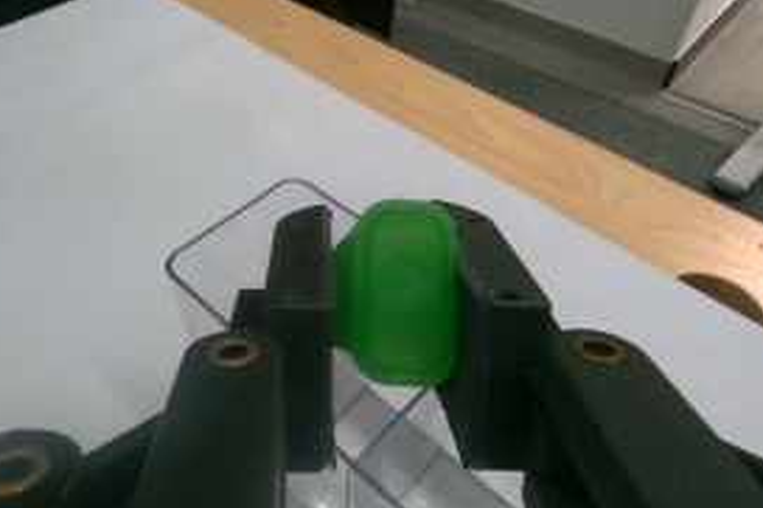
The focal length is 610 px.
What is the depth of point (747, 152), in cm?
124.7
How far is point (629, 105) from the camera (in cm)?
148.6
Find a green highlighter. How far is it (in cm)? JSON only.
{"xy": [396, 251], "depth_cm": 8.9}
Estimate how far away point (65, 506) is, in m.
0.054
